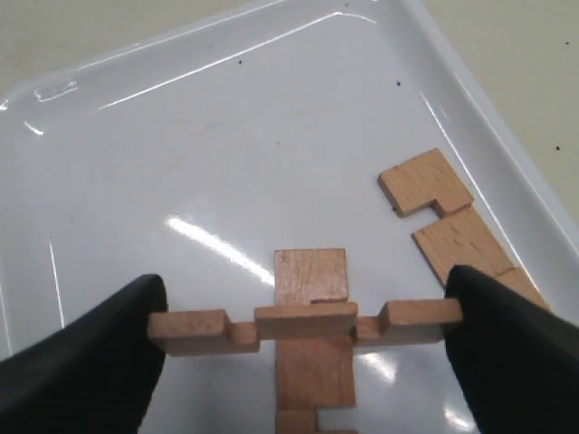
### Point (548,17) further away than point (184,225)?
yes

### Can you tell how far point (289,150) is from the camera?
182 mm

### what is distance between point (189,144) and point (287,262)
66 mm

### Please determine how far apart point (184,225) and point (441,54) are.
126 mm

### Along the viewing direction, how far away is point (441,54)?
187 mm

### Let me know the depth of point (189,144).
185 mm

### Could you estimate how far point (287,262) is from the camera?
159 mm

### Say the depth of point (118,342).
92 mm

